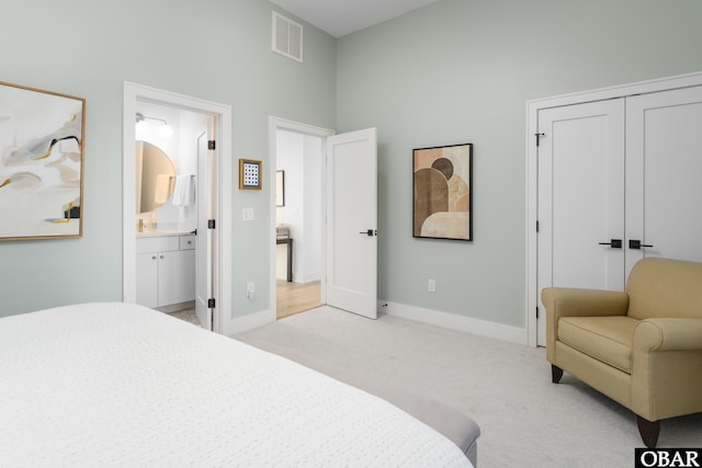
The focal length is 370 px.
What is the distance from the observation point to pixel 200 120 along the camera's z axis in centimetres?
401

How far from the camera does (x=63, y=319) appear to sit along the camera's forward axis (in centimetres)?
148

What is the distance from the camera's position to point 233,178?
11.2 ft

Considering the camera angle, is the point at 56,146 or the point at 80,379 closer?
the point at 80,379

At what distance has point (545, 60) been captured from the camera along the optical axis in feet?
10.2

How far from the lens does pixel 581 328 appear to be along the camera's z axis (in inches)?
87.4

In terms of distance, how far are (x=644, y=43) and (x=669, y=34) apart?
5.5 inches

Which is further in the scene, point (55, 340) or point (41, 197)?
point (41, 197)

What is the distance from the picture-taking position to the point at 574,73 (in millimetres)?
2980

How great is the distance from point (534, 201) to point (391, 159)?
1562mm

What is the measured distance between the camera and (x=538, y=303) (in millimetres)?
3199

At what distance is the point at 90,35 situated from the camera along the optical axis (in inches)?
97.6

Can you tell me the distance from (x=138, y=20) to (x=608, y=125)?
11.8 feet

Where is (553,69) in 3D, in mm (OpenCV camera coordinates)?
(1679, -1365, 3076)

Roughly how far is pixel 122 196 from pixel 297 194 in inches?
139

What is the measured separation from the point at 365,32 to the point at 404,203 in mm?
2036

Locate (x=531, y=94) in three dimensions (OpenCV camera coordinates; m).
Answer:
(1.55, -1.20, 3.18)

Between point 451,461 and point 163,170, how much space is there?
4.88 m

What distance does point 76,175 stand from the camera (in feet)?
7.91

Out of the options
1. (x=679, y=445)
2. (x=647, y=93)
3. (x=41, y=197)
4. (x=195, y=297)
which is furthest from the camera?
(x=195, y=297)

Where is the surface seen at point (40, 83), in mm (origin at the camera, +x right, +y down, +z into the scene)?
(-1908, -922, 2275)

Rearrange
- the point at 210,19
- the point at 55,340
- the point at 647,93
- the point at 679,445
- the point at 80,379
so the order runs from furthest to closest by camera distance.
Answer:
the point at 210,19 > the point at 647,93 > the point at 679,445 > the point at 55,340 > the point at 80,379

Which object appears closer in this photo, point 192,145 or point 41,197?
point 41,197
